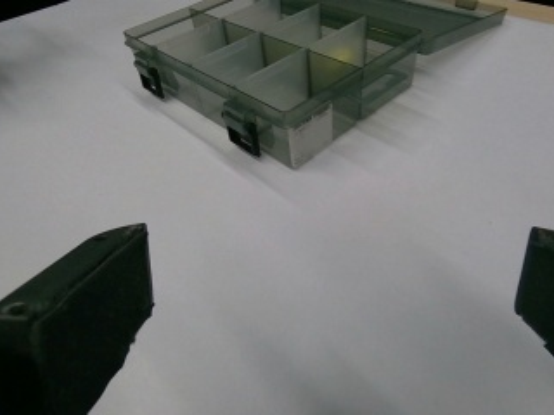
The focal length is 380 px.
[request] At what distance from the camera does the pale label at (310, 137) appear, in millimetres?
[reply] 224 millimetres
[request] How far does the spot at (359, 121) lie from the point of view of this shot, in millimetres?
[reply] 255 millimetres
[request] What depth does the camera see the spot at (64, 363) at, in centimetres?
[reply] 6.1 centimetres
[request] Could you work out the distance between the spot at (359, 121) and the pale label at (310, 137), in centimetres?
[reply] 5.1 centimetres
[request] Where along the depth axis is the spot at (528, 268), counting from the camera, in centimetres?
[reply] 7.8 centimetres
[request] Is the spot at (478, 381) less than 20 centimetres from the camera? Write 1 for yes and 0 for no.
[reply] 1
